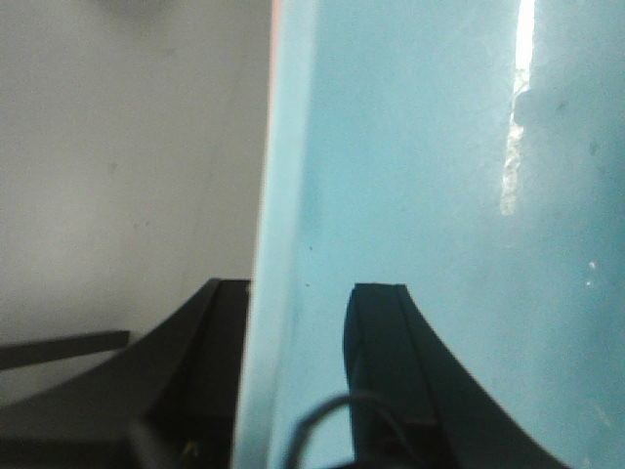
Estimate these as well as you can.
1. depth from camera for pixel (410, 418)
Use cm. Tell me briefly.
Approximately 7.2 centimetres.
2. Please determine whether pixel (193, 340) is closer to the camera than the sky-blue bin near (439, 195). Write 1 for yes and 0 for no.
1
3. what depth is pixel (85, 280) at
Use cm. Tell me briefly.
Maybe 108.8 centimetres.
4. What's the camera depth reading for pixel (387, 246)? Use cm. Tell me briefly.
Roughly 22.3 centimetres from the viewpoint.
